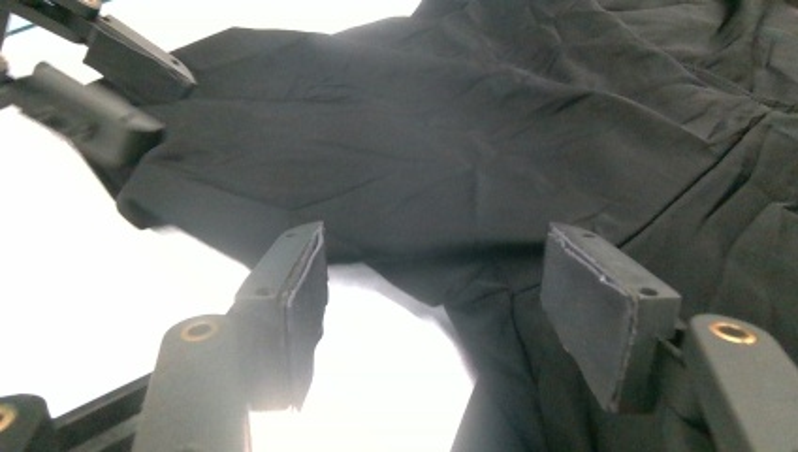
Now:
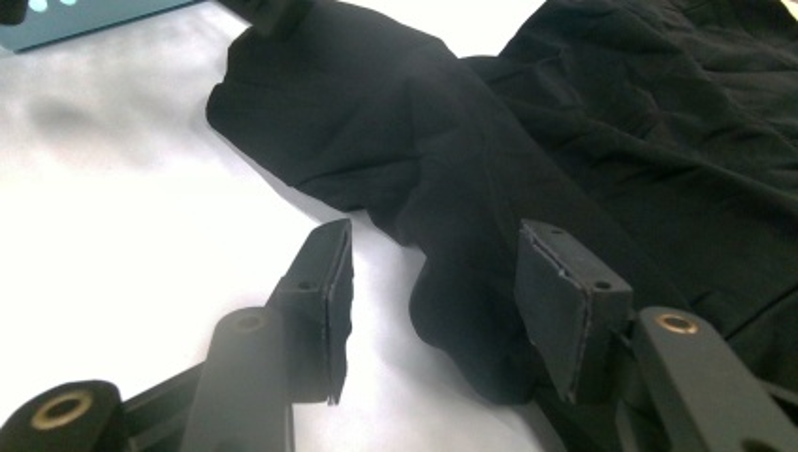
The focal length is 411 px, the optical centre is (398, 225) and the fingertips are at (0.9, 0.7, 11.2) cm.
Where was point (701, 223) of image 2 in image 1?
[598, 141]
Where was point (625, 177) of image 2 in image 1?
[531, 111]
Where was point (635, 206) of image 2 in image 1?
[539, 135]
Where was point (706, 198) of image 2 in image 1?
[599, 122]
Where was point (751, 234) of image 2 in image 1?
[641, 146]
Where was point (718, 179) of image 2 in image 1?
[607, 104]
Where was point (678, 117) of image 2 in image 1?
[580, 46]
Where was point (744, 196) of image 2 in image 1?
[629, 117]
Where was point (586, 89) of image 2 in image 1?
[496, 34]
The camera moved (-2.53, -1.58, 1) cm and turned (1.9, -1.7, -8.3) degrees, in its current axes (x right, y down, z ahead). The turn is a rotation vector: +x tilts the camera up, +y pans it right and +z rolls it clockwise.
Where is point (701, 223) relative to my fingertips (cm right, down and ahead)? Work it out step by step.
Match in image 1: (598, 141)
Lens distortion: small
Corrected for the turn = (598, 141) rotated by (-1.9, 1.7, 8.3) degrees = (621, 185)
Shift in x = 621 − 701 = -80 px
Pixels from centre = 621 − 398 = 223 px
Depth = (focal length × move right − pixels from centre × move ahead) ÷ shift = (411 × (-2.53) − 223 × 1) ÷ (-80) = (-1039.83 − 223) ÷ (-80) = -1262.83 ÷ (-80) = 15.8 cm
Right of the camera ≈ 11.8 cm
Down from the camera ≈ -0.1 cm
From the fingertips = (right, down, depth) − fingertips = (11.8, -0.1, 15.8) − (0.9, 0.7, 11.2) = (10.9, -0.8, 4.6) cm
Between the fingers? no
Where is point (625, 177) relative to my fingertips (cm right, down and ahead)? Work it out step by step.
Match in image 1: (531, 111)
Lens distortion: small
Corrected for the turn = (531, 111) rotated by (-1.9, 1.7, 8.3) degrees = (558, 146)
Shift in x = 558 − 625 = -67 px
Pixels from centre = 558 − 398 = 160 px
Depth = (focal length × move right − pixels from centre × move ahead) ÷ shift = (411 × (-2.53) − 160 × 1) ÷ (-67) = (-1039.83 − 160) ÷ (-67) = -1199.83 ÷ (-67) = 17.9 cm
Right of the camera = (x − centre x) × depth ÷ focal length = (625 − 398) × 17.9 ÷ 411 = 9.9 cm
Down from the camera = (y − centre y) × depth ÷ focal length = (177 − 225) × 17.9 ÷ 411 = -2.1 cm
From the fingertips = (right, down, depth) − fingertips = (9.9, -2.1, 17.9) − (0.9, 0.7, 11.2) = (9.0, -2.8, 6.7) cm
Between the fingers? no
